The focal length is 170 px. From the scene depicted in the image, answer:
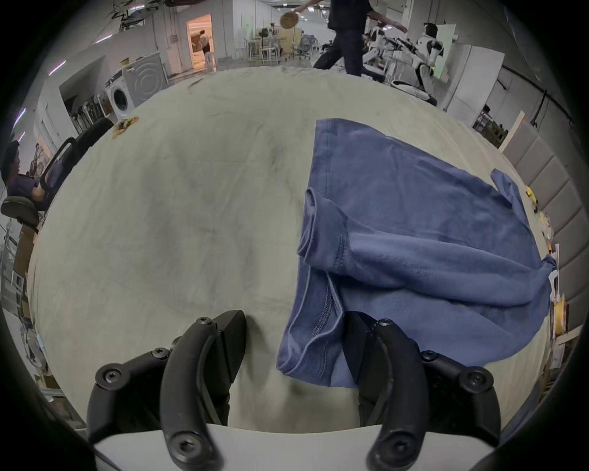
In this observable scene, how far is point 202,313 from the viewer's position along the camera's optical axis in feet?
0.317

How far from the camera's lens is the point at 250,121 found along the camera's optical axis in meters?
0.208

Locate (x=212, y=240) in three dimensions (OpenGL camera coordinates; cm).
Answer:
(-6.1, -0.3, -12.1)

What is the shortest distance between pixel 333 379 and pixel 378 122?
0.352 meters

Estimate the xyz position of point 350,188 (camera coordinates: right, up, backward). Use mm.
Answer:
(61, 52, -180)

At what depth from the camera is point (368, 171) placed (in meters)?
0.195

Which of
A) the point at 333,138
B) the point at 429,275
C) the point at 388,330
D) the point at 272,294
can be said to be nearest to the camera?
the point at 388,330

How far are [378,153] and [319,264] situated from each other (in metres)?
0.197

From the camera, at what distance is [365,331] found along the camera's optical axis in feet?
0.291

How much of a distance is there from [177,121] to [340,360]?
0.409m

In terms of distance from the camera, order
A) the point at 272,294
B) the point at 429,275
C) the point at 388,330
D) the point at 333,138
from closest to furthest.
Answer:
1. the point at 388,330
2. the point at 272,294
3. the point at 429,275
4. the point at 333,138

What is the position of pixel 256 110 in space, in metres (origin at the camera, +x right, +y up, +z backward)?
(-0.062, 0.201, -0.229)

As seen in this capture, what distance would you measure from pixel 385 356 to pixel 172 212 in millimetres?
185

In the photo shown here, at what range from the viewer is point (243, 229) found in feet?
0.415

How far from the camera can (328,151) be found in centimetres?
17.3

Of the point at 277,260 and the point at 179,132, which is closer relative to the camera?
the point at 277,260

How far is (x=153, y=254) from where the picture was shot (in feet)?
0.370

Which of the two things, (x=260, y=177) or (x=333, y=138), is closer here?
(x=260, y=177)

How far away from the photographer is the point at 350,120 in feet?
0.813

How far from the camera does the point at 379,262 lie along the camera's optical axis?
0.131 m

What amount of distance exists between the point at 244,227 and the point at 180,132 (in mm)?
223

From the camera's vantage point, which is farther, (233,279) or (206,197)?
(206,197)

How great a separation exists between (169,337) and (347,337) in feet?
0.417
